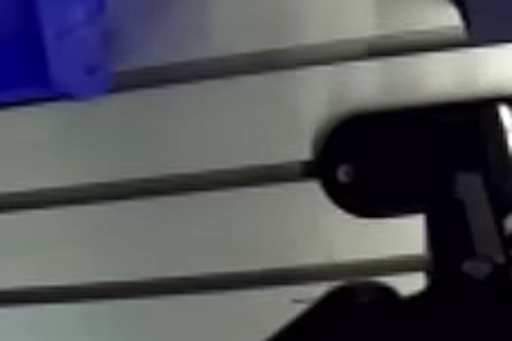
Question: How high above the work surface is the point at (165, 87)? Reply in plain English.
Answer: Measured up from the work surface, the point at (165, 87) is at 0.0 cm.

